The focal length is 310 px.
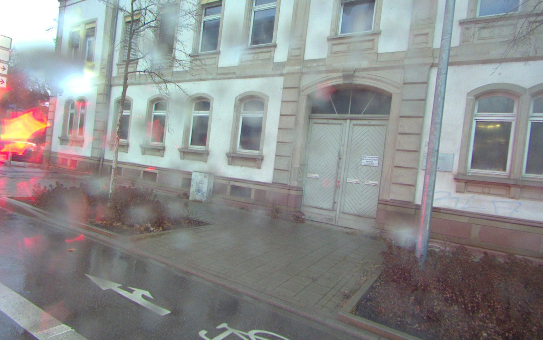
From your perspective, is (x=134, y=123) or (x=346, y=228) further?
(x=134, y=123)

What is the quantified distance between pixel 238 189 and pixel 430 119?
6.37m

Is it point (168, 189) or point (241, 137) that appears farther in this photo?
point (168, 189)

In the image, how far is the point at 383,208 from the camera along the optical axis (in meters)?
8.53

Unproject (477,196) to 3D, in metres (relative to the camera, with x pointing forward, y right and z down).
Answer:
(7.62, 4.87, 0.60)

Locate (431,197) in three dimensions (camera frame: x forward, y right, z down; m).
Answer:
(8.07, 4.01, 0.66)

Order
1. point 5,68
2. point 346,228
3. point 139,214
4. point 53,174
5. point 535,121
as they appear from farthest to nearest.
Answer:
point 53,174 > point 5,68 > point 346,228 > point 535,121 > point 139,214

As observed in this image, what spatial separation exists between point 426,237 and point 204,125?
806 cm

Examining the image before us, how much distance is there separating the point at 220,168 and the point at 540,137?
8.93 m

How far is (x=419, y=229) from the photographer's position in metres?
8.09

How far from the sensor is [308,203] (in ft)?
33.3

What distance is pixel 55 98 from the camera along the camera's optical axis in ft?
56.3

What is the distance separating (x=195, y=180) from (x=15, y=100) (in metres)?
9.84

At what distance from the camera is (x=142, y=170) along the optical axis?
1347cm

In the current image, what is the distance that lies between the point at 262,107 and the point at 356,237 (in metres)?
5.24

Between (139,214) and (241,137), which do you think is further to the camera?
(241,137)

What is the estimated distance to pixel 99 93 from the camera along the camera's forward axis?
1503 centimetres

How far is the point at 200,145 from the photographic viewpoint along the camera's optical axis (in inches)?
484

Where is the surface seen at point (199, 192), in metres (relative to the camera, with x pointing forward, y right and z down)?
(11.27, -2.61, 0.80)

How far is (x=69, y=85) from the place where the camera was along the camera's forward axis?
16504 mm

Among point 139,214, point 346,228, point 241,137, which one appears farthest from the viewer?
point 241,137

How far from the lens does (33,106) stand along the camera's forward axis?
47.2ft

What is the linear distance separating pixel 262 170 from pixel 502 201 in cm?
644
